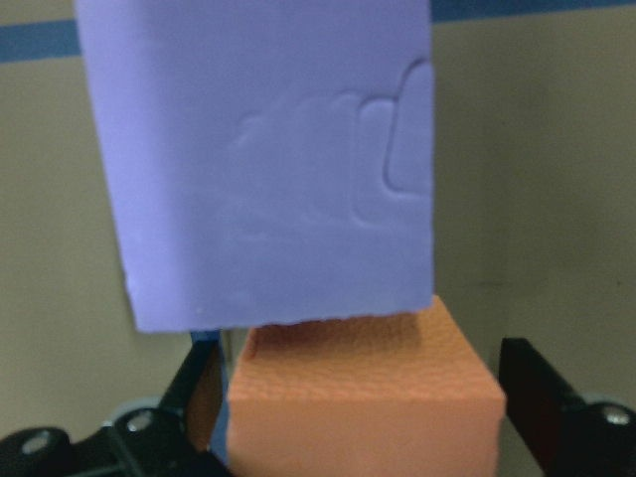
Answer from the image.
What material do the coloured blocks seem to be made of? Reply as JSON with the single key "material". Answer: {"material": "foam"}
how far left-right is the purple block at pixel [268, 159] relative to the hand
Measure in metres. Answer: Left 0.02 meters
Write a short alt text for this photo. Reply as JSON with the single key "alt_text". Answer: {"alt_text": "Close-up from a gripper camera of a purple block and an orange block above a beige surface with blue stripes, with black gripper fingers at the lower edges."}
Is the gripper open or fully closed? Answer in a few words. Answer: Open, with its fingers apart
